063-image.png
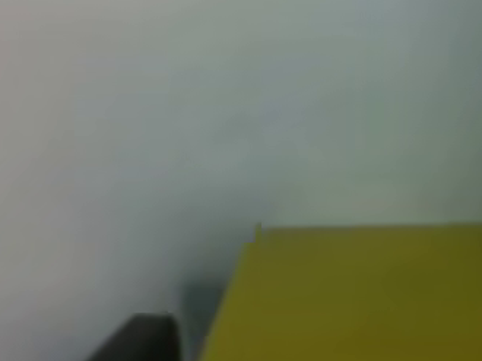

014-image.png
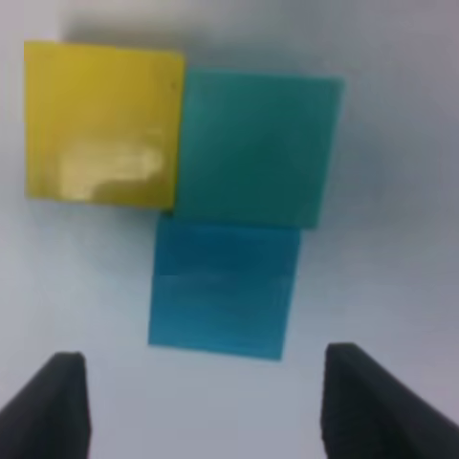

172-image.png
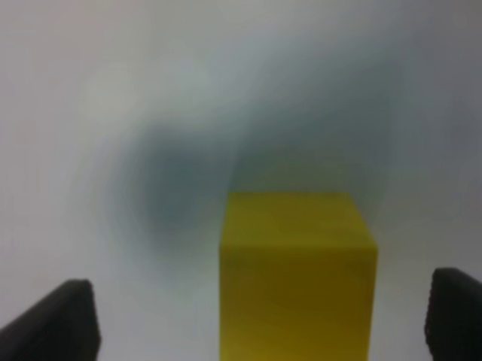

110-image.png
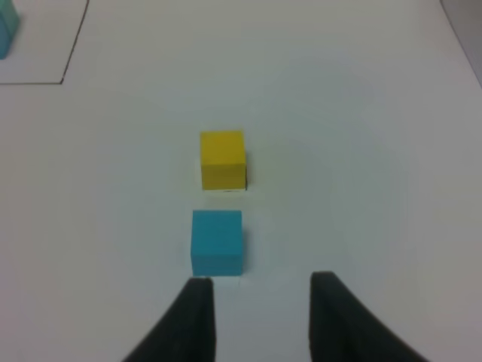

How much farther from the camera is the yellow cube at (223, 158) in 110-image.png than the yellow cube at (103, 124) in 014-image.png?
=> 10.3 inches
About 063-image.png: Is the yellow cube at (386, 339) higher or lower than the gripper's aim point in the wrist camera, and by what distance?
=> up 0.5 inches
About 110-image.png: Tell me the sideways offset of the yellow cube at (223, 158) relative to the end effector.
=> left 0.4 inches
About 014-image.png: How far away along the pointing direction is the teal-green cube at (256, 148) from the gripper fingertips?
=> 1.7 inches
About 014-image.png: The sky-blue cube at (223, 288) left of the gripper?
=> no
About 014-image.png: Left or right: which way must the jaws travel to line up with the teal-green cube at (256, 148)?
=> right
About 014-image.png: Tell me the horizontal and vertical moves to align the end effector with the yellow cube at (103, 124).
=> left 0.8 inches, up 1.6 inches
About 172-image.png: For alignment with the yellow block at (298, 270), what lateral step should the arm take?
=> right 0.4 inches
